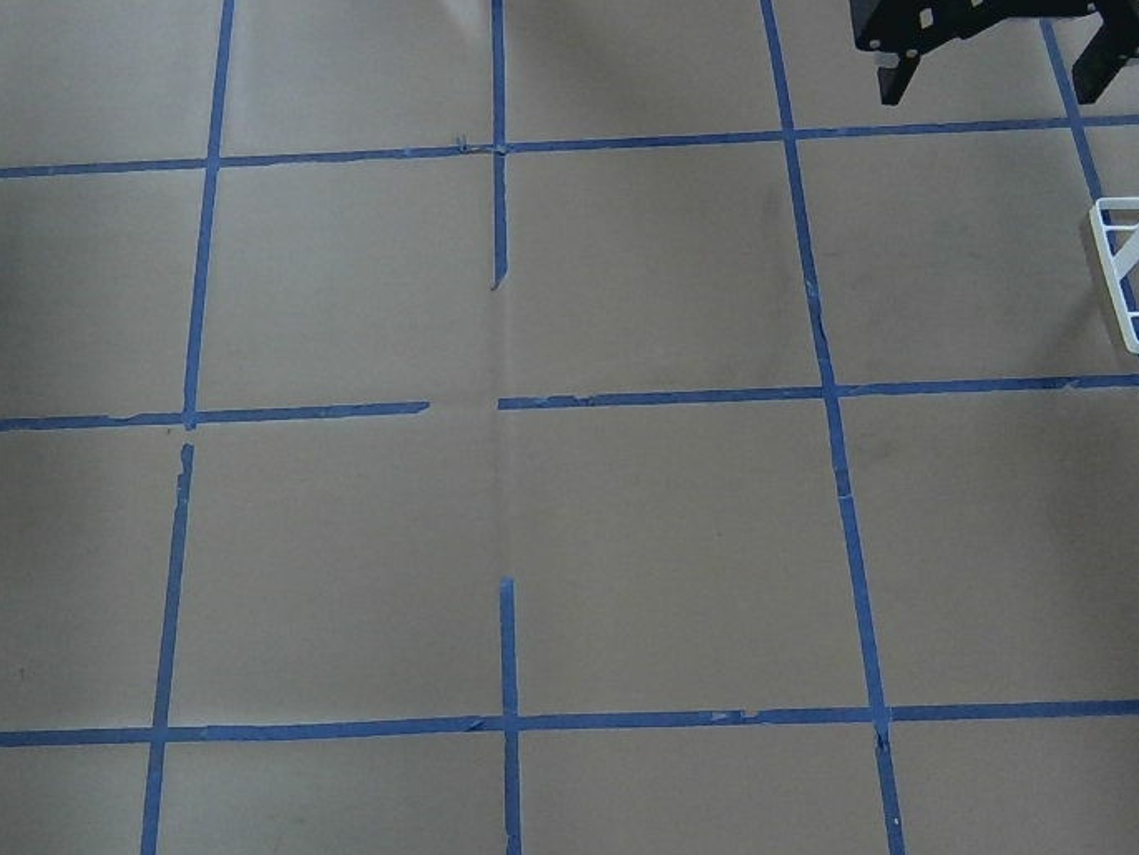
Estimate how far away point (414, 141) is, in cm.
99.0
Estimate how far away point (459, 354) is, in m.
0.905
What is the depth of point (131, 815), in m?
0.773
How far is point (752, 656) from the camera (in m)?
0.795
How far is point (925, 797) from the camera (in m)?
0.750
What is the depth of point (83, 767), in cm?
79.0
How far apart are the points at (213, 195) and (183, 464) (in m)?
0.248
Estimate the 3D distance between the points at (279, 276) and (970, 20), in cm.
58.8
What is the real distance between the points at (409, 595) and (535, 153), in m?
0.395
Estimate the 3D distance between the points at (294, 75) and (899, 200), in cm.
52.8
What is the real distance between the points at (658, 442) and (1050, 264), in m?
0.344
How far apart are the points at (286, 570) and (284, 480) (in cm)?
7.1
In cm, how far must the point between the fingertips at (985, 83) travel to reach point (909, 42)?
7.1
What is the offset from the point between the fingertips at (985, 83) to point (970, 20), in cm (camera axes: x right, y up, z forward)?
-3.6, 0.6, -6.8
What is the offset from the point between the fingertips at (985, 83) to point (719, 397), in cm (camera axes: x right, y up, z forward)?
-6.1, -14.3, 31.8
